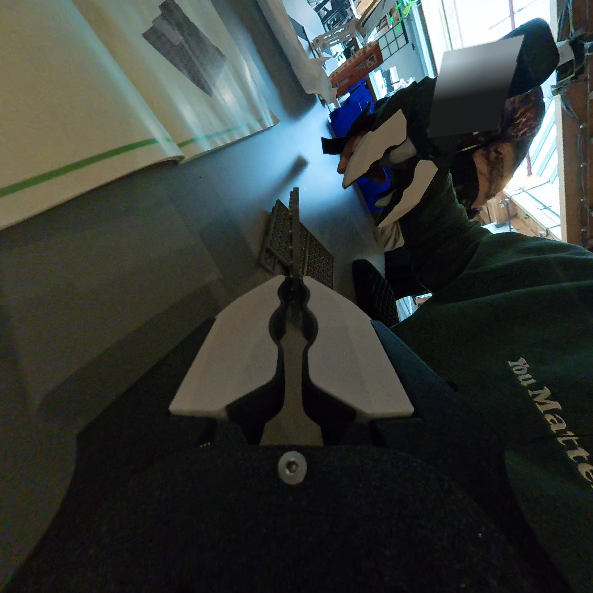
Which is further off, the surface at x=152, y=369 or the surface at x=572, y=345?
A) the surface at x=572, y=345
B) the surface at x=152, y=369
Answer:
A)
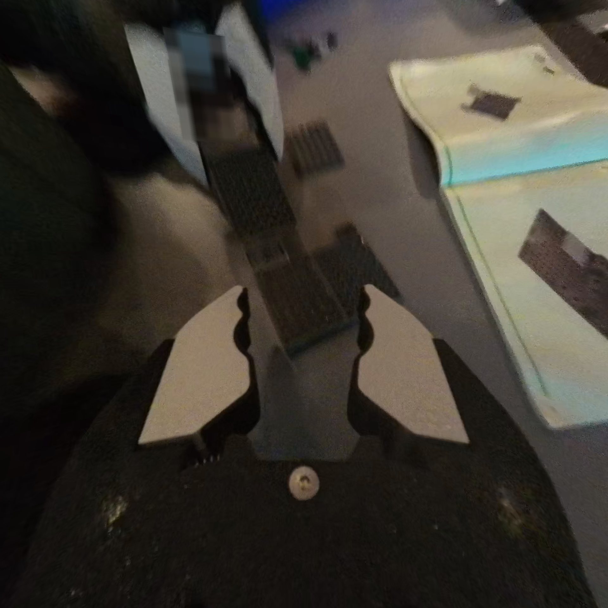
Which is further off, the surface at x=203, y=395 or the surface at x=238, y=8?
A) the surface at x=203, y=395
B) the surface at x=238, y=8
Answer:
B)
